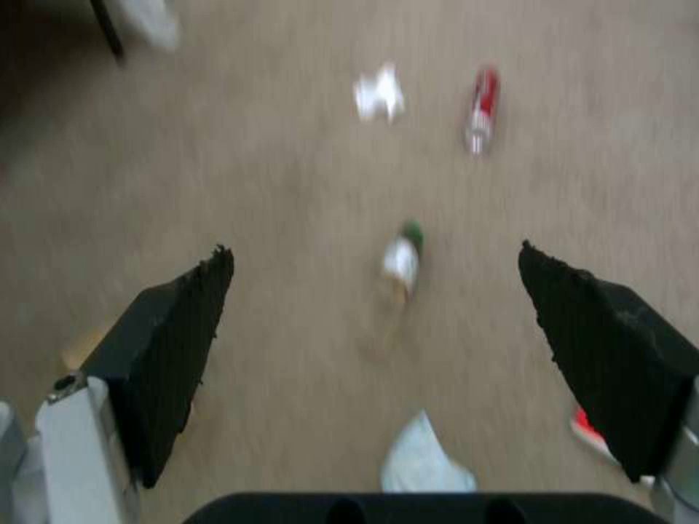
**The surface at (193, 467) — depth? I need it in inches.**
16.9 inches

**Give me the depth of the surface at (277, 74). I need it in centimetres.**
80.8 centimetres

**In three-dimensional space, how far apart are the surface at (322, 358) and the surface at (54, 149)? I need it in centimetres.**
63.0 centimetres

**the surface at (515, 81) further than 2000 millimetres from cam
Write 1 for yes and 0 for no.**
0

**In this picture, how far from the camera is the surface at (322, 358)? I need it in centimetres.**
49.7 centimetres

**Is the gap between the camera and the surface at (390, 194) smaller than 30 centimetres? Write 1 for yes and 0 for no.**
0

